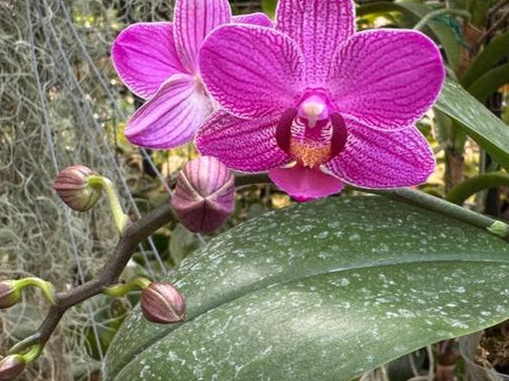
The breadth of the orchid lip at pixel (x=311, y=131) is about 23 millimeters.
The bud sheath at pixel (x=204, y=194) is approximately 18 millimeters in width.
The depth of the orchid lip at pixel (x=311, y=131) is 338 millimeters.
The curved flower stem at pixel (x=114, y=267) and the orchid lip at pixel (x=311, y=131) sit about 77 millimeters from each other.
